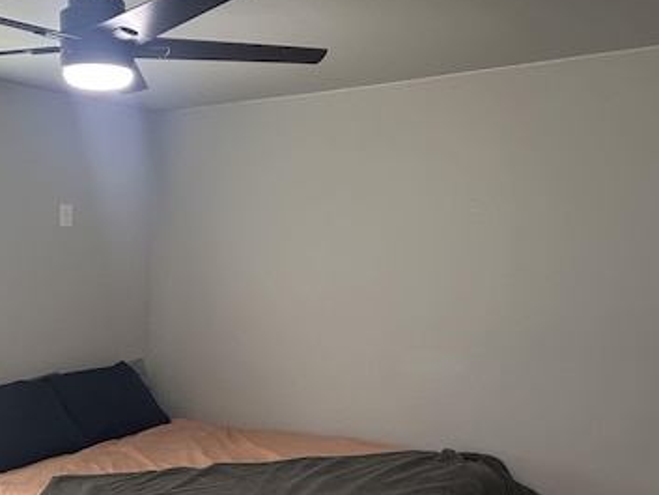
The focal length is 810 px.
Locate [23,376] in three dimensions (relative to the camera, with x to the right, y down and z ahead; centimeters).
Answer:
(-151, 63, 389)

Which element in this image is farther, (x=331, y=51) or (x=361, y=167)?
(x=361, y=167)

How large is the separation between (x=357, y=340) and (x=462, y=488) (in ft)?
3.46

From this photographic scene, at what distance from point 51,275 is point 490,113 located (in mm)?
2301

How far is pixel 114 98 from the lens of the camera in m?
4.28

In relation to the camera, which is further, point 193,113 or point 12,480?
point 193,113

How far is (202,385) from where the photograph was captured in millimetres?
4480

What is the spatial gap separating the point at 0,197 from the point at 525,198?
2.45 metres

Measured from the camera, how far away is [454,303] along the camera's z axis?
148 inches

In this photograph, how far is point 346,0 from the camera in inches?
103

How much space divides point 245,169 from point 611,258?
1.91 meters

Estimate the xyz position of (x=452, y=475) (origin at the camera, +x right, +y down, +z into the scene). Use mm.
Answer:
(471, 879, 3228)

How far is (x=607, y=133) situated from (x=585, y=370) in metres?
0.98

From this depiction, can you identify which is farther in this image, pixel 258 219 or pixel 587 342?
pixel 258 219

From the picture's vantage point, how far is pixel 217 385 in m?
4.43

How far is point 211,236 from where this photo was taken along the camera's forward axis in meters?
4.47

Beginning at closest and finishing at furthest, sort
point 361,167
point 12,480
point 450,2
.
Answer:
point 450,2 → point 12,480 → point 361,167

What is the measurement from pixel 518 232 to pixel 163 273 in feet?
6.78

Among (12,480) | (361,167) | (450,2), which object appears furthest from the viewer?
(361,167)

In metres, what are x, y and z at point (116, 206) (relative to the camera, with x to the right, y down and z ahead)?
(-1.20, -0.23, 4.46)

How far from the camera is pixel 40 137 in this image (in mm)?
3993

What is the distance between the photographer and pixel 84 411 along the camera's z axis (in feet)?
12.7

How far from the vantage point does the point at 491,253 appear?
144 inches
